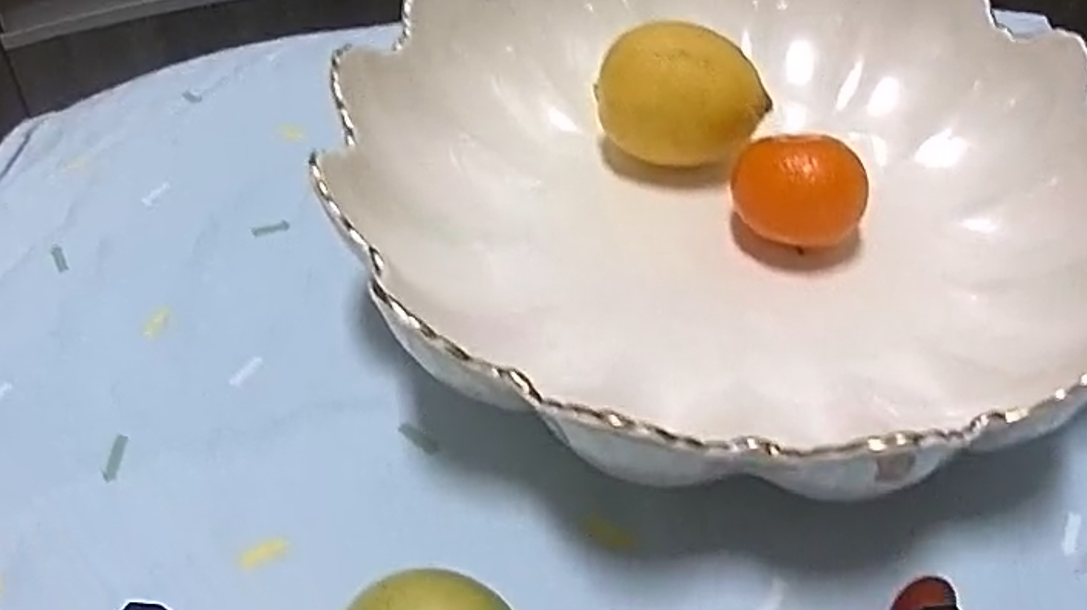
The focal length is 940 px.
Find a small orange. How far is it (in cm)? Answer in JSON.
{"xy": [797, 188], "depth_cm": 29.7}
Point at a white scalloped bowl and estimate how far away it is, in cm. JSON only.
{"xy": [1013, 231], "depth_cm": 31.5}
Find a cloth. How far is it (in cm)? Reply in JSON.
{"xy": [180, 387], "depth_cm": 29.9}
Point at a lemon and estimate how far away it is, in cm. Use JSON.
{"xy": [678, 96], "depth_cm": 31.9}
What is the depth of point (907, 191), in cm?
34.8
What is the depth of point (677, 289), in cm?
31.5
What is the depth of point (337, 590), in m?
0.251
